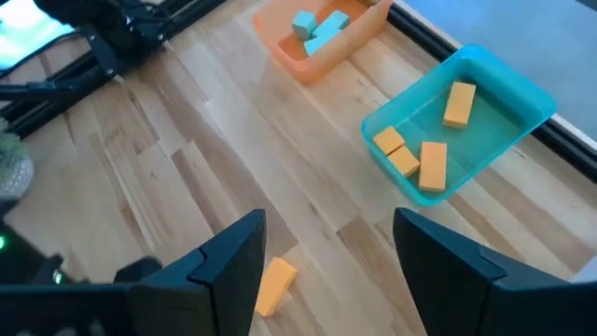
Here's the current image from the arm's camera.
1. Estimate depth: the orange block near (272, 285). (Unit: cm) Answer in JSON.
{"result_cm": 34.9}
2. Let me know the depth of the teal bin near (508, 79). (Unit: cm) Answer in JSON.
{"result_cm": 36.2}
3. Quick one: depth of point (281, 292)? (Unit: cm) Answer in JSON.
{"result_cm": 34.9}
4. Report the point-to-point distance between the orange block near (272, 285) and the teal bin near (508, 79). (Unit: cm) Answer in JSON.
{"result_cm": 37.2}
